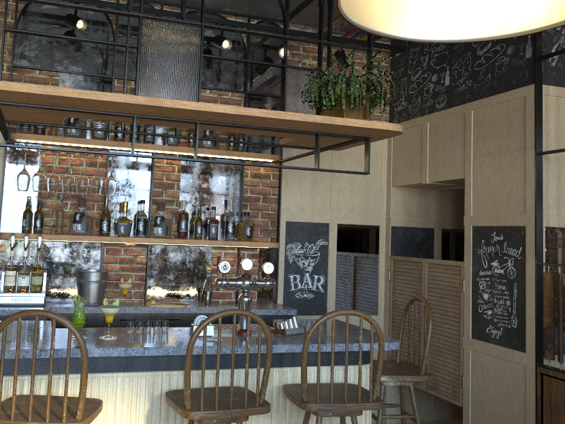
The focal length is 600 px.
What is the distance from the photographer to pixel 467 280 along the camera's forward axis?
430cm

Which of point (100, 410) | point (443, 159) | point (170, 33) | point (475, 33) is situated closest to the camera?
point (475, 33)

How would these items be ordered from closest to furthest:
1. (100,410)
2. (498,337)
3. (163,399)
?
1. (100,410)
2. (163,399)
3. (498,337)

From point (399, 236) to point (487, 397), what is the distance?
158cm

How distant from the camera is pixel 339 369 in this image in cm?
334

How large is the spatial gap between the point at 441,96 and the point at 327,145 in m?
1.24

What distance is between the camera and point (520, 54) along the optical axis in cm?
393

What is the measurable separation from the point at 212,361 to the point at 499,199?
2.19m

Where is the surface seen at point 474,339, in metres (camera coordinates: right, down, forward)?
(1.30, 0.86, 4.22)

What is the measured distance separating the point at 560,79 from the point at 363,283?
2.24 m

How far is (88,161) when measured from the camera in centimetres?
440

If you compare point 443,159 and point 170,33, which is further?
point 443,159

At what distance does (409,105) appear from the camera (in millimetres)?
5083

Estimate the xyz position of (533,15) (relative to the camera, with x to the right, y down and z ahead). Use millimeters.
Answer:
(382, -300, 931)

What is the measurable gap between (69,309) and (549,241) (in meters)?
3.14

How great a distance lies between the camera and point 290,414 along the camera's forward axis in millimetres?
3224

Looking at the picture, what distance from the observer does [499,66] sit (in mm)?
4100

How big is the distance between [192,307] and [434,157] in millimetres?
2168

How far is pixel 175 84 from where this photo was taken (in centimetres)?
321

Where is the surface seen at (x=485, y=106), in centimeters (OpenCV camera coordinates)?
(139, -73, 419)

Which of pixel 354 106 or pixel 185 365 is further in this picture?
pixel 354 106

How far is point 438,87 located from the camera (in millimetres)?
4725

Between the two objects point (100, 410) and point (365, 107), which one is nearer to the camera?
point (100, 410)
